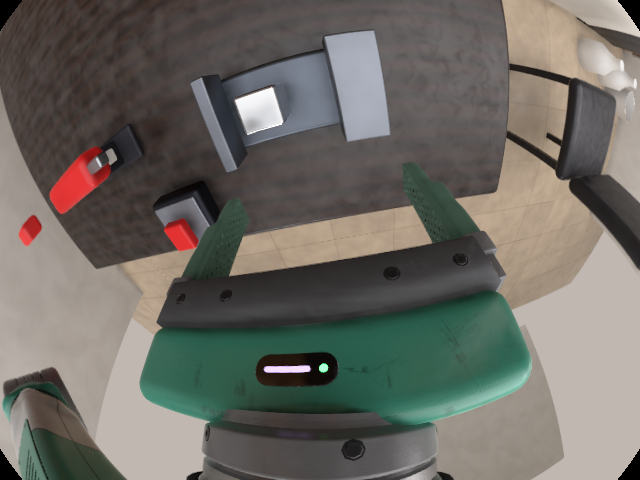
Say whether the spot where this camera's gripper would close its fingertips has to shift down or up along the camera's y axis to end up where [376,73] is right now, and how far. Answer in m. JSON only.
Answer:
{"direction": "up", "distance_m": 0.160}

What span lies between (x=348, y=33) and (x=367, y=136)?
0.435 ft

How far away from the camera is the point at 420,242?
5.075 ft

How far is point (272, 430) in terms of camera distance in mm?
31

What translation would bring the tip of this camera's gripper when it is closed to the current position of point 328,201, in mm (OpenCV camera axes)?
(16, -42, 288)

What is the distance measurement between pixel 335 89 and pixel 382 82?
0.057 m

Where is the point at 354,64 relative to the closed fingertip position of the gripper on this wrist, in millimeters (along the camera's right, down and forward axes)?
(39, -166, 57)

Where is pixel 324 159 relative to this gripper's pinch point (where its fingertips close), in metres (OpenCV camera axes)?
(0.007, -0.106, 0.230)

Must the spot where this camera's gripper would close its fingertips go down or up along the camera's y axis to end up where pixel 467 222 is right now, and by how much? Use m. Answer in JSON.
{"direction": "down", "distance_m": 0.025}

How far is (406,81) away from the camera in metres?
0.284

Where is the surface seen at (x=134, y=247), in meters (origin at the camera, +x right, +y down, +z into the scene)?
(-0.535, 0.022, 0.514)

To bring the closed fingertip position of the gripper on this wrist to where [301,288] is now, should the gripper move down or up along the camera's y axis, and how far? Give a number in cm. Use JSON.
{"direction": "down", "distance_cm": 4.6}

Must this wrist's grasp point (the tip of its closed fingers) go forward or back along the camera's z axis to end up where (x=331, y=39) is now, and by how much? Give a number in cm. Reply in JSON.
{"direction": "forward", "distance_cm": 3.6}

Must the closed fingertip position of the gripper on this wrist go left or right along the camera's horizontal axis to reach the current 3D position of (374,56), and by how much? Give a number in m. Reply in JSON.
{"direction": "right", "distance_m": 0.061}

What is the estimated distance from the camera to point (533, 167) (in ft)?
3.551

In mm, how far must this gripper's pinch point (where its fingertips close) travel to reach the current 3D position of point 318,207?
298

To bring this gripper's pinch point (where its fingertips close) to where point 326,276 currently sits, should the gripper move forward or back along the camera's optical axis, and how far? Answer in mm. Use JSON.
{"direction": "back", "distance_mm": 85}

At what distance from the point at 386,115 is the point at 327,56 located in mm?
101

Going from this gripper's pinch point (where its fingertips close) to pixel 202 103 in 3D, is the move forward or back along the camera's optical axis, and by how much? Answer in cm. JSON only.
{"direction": "forward", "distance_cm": 7.8}

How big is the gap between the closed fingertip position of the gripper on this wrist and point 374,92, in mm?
174
